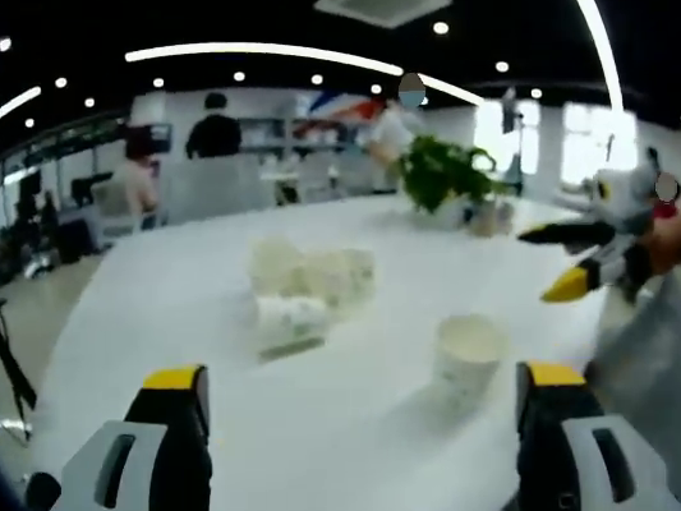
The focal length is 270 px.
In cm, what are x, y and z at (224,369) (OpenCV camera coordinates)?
(-14.1, 13.7, 28.7)

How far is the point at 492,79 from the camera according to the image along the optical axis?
3.874 meters

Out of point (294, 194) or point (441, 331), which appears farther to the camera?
point (294, 194)

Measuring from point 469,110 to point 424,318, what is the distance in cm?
645.7

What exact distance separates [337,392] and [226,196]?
1057mm

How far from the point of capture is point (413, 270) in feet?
1.799

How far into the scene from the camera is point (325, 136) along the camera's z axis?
537.8 centimetres

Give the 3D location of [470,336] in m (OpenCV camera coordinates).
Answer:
(0.114, 0.072, 0.214)

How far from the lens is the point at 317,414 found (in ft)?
0.765

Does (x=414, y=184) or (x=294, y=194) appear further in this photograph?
(x=294, y=194)

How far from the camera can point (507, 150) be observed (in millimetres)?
4580

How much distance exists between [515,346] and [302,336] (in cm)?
28.3

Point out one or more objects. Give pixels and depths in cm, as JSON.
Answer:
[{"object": "lone upright cup", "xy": [470, 359], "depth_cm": 18.9}, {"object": "desk", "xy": [302, 461], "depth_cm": 18.1}]

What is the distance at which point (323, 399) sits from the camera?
0.829 feet

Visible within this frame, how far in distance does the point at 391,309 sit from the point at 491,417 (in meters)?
0.231

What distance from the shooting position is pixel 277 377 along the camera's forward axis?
28.2 cm

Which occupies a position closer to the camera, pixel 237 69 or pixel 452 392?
pixel 452 392

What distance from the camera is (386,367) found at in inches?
11.62
